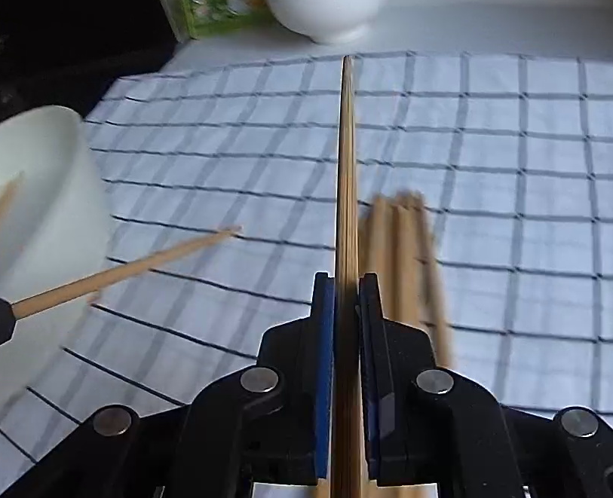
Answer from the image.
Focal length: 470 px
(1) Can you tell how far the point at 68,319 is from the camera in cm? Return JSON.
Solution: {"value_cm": 27.4}
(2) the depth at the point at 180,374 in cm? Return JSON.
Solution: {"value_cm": 24.9}
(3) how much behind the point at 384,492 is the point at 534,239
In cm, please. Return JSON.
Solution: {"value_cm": 6.4}
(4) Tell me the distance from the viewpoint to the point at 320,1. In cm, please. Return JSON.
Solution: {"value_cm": 39.2}
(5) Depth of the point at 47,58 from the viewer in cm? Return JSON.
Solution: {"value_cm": 66.4}
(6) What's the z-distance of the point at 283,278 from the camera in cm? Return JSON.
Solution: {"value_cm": 27.6}
